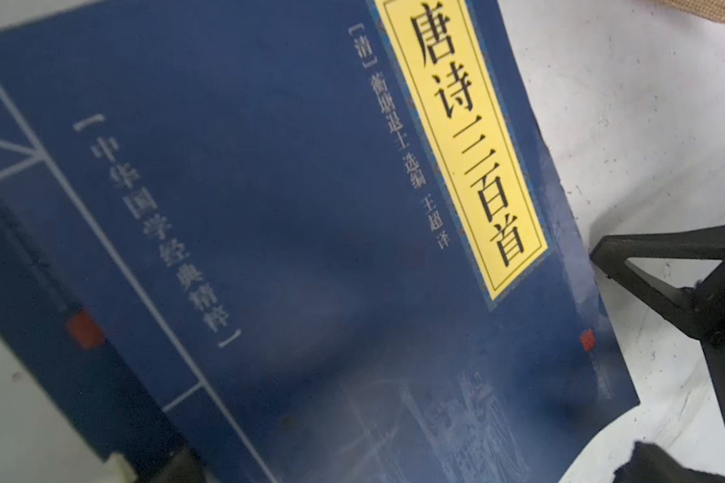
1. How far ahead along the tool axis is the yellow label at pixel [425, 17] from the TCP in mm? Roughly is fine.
64 mm.
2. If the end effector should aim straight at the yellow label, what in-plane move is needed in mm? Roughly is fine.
Right by 5 mm, then up by 80 mm.
